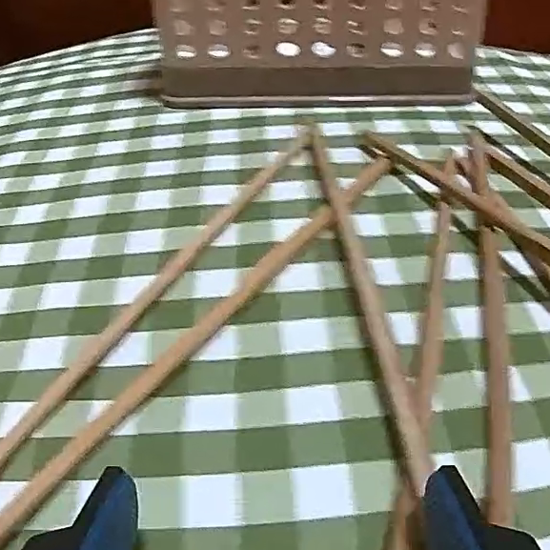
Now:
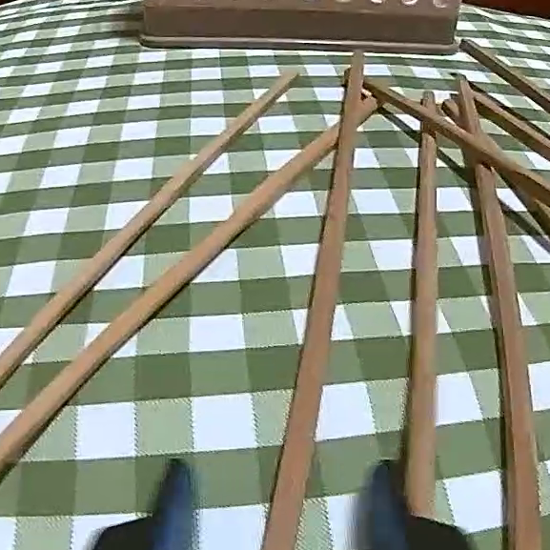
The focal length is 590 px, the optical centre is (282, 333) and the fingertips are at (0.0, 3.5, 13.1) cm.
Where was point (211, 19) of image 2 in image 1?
[228, 79]
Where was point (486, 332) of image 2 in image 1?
[477, 409]
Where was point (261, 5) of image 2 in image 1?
[276, 63]
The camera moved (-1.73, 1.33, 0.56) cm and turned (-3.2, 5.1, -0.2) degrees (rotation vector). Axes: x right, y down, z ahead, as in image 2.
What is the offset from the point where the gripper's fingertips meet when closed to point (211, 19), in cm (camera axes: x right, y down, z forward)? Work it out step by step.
Same point in image 1: (228, 79)
Lens distortion: too large to triangulate
Depth by eye ~ 28.6 cm
Right of the camera ~ -3.9 cm
Down from the camera ~ -17.0 cm
From the fingertips = (right, down, depth) - fingertips = (-3.9, -17.0, 28.6) - (0.0, 3.5, 13.1) = (-3.9, -20.5, 15.5) cm
Is that point where the fingertips would close? no
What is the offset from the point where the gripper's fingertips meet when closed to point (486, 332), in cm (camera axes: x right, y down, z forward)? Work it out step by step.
Same point in image 1: (477, 409)
Lens distortion: small
With the camera's turn undone = (477, 409) rotated by (3.2, -5.1, 0.2) degrees = (419, 375)
Shift in x = 419 - 486 = -67 px
Pixels from centre = 419 - 282 = 137 px
Depth = (focal length * move right - pixels from centre * move ahead) / shift = (590 * (-1.73) - 137 * 0.56) / (-67) = (-1020.7 - 76.72) / (-67) = -1097.42 / (-67) = 16.4 cm
Right of the camera ~ 5.9 cm
Down from the camera ~ 0.0 cm
From the fingertips = (right, down, depth) - fingertips = (5.9, 0.0, 16.4) - (0.0, 3.5, 13.1) = (5.9, -3.5, 3.3) cm
Is that point where the fingertips would close? no
